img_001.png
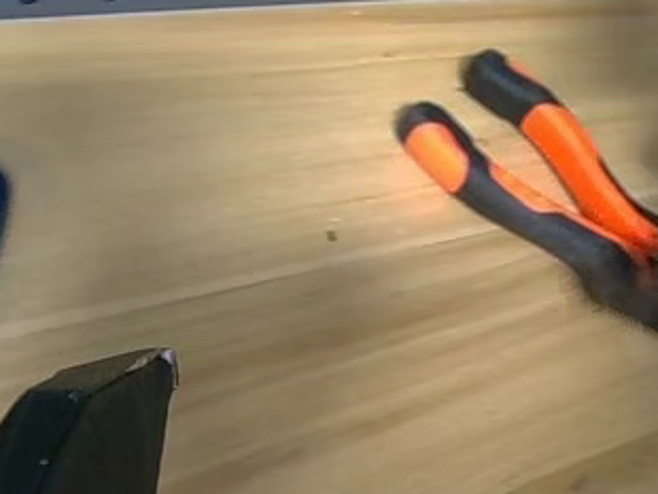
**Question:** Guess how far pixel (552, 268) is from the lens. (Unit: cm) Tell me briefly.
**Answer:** 27.5 centimeters, roughly.

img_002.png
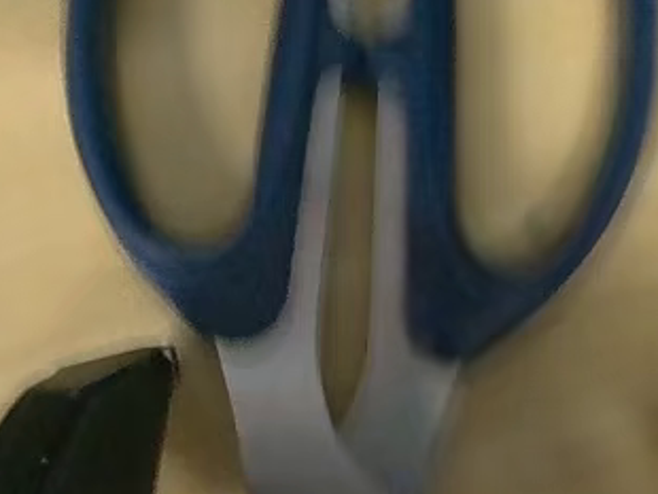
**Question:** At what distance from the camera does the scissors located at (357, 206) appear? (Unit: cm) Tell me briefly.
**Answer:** Somewhere near 11.3 centimeters.

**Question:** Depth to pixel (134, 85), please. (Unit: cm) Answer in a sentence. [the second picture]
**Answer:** Its depth is about 12.0 centimeters.

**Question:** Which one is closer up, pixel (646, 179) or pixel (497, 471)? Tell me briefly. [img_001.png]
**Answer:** Should be pixel (497, 471).

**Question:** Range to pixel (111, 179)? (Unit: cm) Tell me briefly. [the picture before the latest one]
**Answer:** Somewhere near 24.3 centimeters.

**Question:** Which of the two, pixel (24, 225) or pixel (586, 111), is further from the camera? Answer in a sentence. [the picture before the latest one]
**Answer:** My answer is pixel (586, 111).

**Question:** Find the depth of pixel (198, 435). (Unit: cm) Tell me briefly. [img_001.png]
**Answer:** Estimated at 21.5 centimeters.

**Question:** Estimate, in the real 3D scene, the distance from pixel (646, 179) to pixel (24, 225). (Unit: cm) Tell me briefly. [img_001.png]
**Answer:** Around 21.5 centimeters.

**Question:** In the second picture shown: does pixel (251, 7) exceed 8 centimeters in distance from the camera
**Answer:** yes

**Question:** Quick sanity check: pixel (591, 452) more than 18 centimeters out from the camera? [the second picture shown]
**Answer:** no

